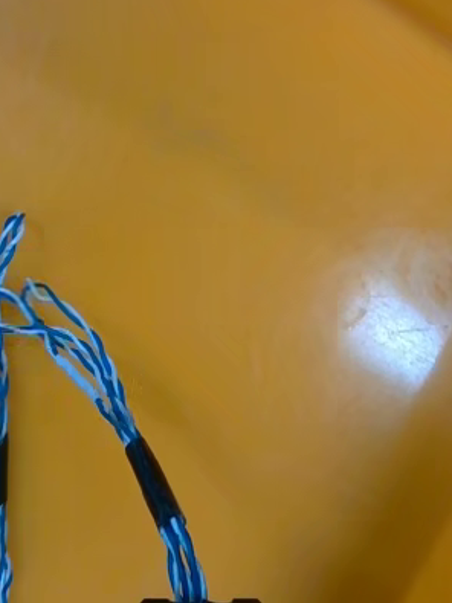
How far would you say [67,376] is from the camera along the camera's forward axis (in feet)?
0.57

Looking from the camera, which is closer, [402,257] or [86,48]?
[86,48]

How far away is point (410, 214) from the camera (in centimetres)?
19.1

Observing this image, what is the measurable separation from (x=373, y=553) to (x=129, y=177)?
0.473 ft

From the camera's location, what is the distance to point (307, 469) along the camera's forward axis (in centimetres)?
19.2

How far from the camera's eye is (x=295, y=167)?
0.18 metres

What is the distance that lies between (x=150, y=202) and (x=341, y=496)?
0.365 ft

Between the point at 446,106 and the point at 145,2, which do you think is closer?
the point at 145,2

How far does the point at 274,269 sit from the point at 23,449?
9.2 cm

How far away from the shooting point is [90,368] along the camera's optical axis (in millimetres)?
173

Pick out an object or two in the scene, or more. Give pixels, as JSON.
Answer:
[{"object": "blue-and-white cable", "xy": [148, 478]}]

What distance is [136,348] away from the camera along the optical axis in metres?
0.18

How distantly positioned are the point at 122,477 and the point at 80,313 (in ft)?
0.17

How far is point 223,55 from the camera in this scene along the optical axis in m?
0.17

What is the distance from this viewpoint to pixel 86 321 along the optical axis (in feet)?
0.57

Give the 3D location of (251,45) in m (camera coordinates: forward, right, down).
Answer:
(0.177, 0.007, -0.074)

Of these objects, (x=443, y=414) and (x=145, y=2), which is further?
(x=443, y=414)

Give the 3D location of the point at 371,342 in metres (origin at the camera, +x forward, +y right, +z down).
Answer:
(0.192, 0.046, 0.013)
